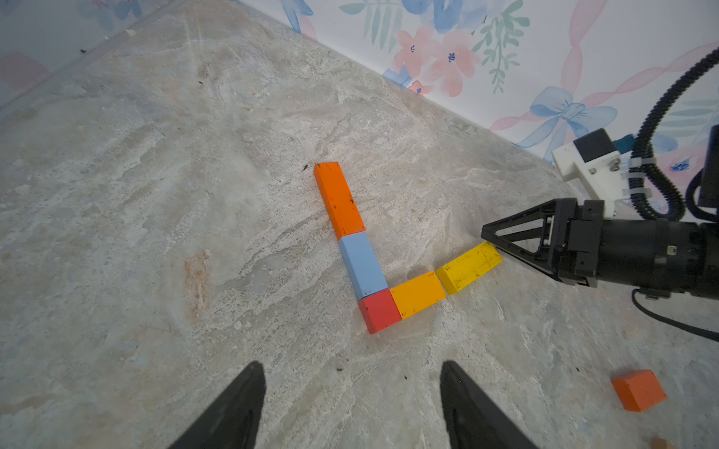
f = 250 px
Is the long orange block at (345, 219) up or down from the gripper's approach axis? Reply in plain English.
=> Go down.
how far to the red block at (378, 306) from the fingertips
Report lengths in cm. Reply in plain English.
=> approx 14.0 centimetres
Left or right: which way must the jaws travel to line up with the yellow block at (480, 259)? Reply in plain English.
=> Right, judging by the image.
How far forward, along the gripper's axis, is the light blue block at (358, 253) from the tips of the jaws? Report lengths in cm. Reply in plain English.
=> 15.1 centimetres in the pointing direction.
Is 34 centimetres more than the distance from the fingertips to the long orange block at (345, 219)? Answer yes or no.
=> Yes.
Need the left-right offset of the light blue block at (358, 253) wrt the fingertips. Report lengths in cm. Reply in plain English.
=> Probably 0.4 centimetres right.
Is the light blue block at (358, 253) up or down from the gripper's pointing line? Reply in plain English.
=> Move the gripper down.
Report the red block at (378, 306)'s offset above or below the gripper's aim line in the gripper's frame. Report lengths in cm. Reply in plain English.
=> For the arm to point straight at the red block at (378, 306), its up/down shift in the gripper's frame is 7.7 centimetres down.
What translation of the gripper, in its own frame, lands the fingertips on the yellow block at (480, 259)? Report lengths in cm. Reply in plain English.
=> It's 15.1 centimetres right, 7.9 centimetres down and 19.0 centimetres forward.
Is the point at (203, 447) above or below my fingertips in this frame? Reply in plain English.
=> The point at (203, 447) appears below the fingertips in the frame.
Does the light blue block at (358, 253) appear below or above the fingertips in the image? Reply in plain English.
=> In the image, the light blue block at (358, 253) is above the fingertips.
